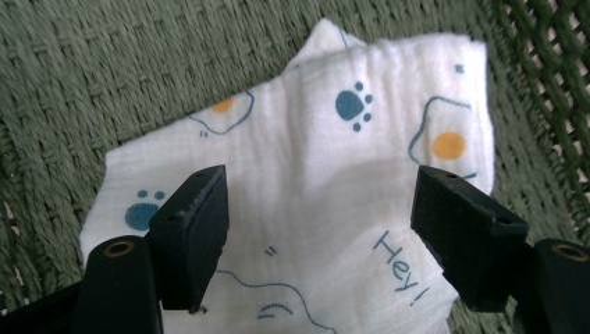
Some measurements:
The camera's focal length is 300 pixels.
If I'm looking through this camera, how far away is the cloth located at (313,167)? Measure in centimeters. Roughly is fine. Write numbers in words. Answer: Eleven centimetres
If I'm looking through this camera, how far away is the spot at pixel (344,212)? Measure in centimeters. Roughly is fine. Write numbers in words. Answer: Twelve centimetres
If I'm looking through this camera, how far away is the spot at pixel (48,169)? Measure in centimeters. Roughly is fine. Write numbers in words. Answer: Thirteen centimetres
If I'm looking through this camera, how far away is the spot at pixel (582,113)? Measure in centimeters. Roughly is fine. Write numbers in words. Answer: Fourteen centimetres
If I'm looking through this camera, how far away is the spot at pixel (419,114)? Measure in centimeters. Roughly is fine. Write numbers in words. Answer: Eleven centimetres
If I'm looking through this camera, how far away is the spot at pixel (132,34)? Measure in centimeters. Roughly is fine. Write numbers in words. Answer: Fourteen centimetres
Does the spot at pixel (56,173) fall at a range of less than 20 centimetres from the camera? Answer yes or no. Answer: Yes
